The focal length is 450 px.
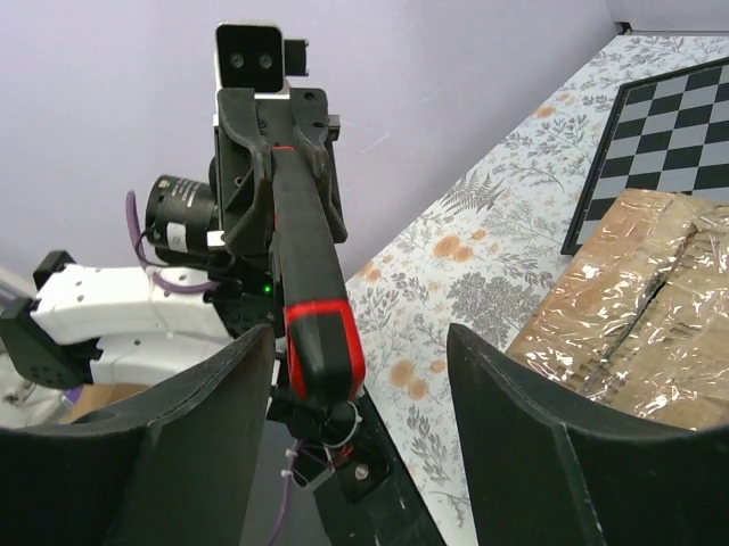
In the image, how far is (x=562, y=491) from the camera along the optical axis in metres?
0.065

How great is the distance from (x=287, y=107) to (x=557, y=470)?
0.250 meters

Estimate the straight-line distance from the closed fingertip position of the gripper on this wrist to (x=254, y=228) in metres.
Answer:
0.096

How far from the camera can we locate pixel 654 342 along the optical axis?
22.1 centimetres

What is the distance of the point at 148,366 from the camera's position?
45.5 centimetres

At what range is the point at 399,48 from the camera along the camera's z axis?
699 mm

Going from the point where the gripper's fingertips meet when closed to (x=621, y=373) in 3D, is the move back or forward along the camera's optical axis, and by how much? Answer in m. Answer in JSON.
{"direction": "forward", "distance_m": 0.074}

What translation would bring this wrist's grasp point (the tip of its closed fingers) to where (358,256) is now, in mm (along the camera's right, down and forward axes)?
(-11, -60, 696)

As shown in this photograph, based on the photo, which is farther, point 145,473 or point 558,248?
point 558,248

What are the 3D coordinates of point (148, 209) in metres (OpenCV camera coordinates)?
(-0.156, -0.049, 0.321)

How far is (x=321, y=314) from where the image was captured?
108 millimetres

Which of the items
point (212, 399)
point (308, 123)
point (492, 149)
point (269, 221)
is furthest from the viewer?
point (492, 149)

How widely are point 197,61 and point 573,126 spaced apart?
0.567m

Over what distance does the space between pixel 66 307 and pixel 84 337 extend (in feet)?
0.132

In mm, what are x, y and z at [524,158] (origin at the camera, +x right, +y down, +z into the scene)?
(259, -194, 723)

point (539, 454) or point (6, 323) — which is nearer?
point (539, 454)

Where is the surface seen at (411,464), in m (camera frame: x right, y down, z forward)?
(0.054, 0.215, 0.514)

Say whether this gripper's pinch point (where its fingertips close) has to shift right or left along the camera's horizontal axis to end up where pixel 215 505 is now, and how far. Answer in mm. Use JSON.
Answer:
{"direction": "left", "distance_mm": 30}

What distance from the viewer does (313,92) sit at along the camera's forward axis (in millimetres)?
272

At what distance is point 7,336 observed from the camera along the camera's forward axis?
41.1cm

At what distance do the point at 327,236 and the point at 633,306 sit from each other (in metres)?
0.189

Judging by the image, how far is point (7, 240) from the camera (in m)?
0.631

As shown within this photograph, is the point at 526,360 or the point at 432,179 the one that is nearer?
the point at 526,360

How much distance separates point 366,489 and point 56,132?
0.612 metres

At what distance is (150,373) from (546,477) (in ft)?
1.542

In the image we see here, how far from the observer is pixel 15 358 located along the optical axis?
1.418 ft

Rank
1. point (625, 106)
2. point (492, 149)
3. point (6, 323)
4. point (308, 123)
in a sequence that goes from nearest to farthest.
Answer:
point (308, 123) < point (6, 323) < point (625, 106) < point (492, 149)
